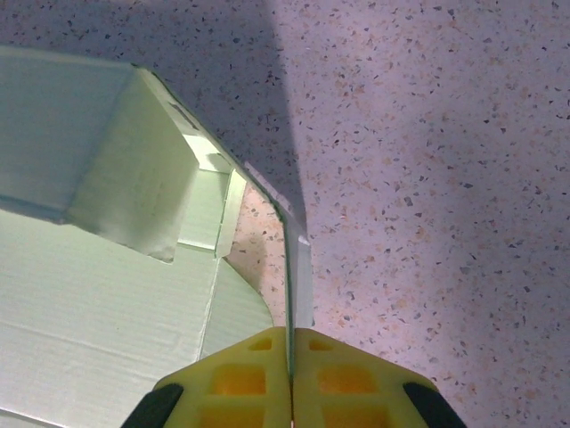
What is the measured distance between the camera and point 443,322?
158 millimetres

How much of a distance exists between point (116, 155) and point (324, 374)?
0.063 m

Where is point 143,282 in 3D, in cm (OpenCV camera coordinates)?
(-7.1, 3.2, 17.4)

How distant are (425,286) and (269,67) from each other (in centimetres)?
13.3

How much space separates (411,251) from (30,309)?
0.194 meters

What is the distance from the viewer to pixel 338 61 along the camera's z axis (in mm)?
176

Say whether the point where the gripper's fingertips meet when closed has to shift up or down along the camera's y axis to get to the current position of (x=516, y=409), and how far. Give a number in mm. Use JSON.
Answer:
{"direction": "down", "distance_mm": 49}

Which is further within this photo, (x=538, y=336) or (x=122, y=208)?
(x=538, y=336)

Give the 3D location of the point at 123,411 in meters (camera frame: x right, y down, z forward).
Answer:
(-0.080, 0.095, 0.170)

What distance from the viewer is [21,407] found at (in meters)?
0.175

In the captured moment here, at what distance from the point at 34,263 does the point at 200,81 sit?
0.129m

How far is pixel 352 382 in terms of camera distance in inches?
2.80

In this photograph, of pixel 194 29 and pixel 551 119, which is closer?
pixel 551 119

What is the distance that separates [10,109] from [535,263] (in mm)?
194

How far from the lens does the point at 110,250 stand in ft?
0.579

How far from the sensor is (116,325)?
0.174m

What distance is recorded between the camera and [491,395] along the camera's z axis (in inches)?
6.01

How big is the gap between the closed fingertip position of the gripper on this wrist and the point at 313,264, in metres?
0.076

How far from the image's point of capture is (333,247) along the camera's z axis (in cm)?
16.7

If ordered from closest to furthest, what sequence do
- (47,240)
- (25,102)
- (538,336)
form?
(25,102) < (538,336) < (47,240)

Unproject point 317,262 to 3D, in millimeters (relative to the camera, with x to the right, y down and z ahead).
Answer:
(15, 21, 167)

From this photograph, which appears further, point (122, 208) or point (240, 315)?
point (240, 315)

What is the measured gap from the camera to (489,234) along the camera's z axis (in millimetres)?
159

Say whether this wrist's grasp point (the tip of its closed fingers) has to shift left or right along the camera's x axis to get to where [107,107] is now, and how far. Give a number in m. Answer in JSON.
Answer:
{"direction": "left", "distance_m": 0.038}

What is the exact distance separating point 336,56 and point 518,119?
0.302ft

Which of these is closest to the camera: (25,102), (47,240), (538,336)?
(25,102)

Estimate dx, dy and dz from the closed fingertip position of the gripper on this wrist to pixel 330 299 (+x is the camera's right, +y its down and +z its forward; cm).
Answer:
(2.0, 0.4, 7.2)
